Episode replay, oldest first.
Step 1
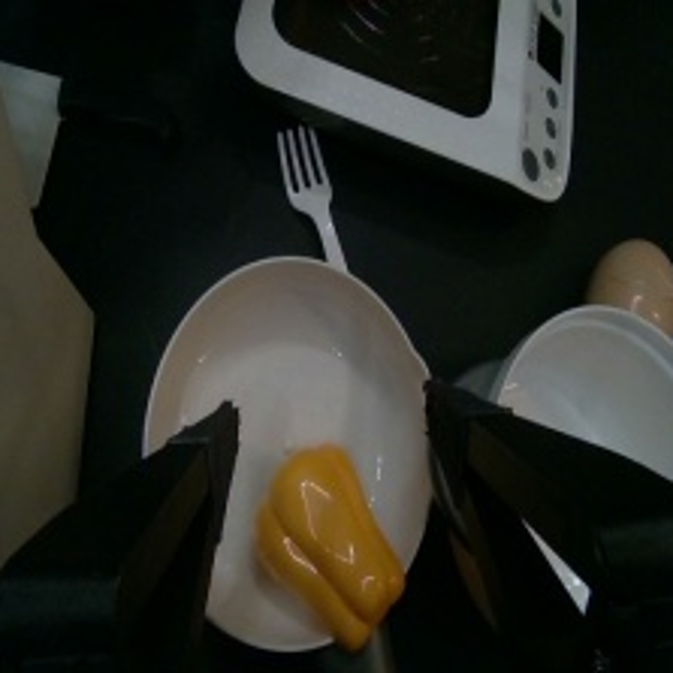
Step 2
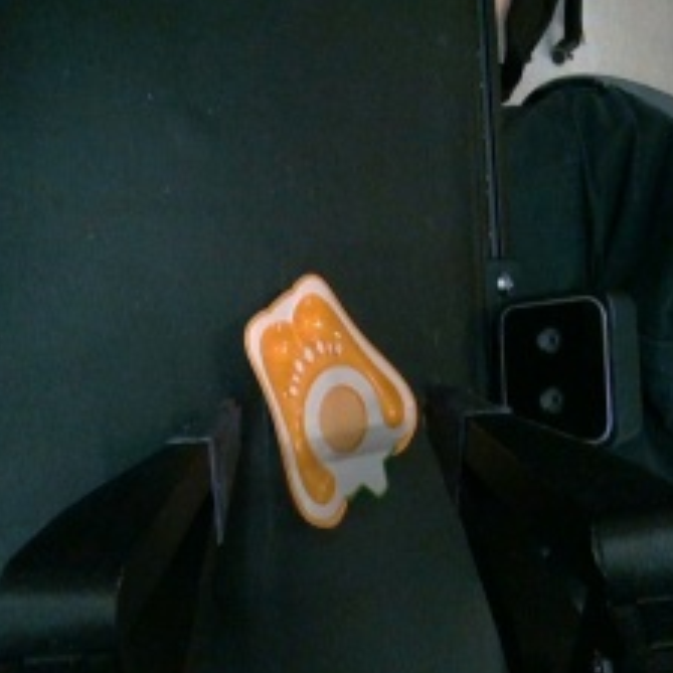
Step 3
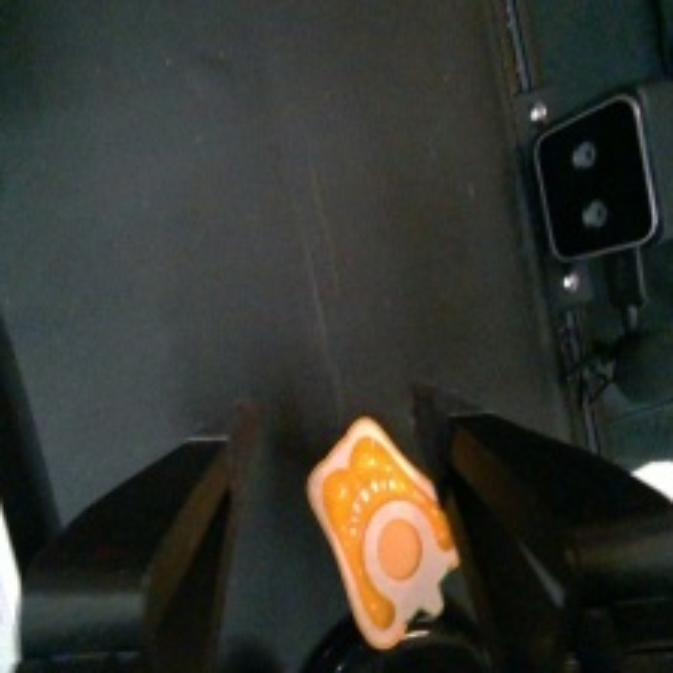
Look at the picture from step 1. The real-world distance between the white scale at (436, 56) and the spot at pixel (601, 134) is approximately 0.126 metres.
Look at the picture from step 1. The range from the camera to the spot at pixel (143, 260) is 0.227 metres.
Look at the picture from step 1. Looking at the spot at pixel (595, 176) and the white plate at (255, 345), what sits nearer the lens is the white plate at (255, 345).
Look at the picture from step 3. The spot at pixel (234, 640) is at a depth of 0.192 metres.
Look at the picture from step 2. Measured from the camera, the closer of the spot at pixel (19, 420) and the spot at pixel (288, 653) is the spot at pixel (19, 420).
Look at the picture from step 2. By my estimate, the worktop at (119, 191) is 0.157 metres from the camera.
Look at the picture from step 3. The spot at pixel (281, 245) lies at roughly 0.192 metres from the camera.
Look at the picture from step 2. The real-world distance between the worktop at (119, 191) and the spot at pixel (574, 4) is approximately 1.372 metres.
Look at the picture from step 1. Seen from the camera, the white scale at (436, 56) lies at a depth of 0.241 metres.
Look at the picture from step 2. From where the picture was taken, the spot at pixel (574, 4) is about 1.197 metres away.
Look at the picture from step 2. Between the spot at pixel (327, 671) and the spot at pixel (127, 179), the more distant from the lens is the spot at pixel (327, 671).
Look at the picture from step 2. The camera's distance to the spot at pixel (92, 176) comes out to 0.154 metres.
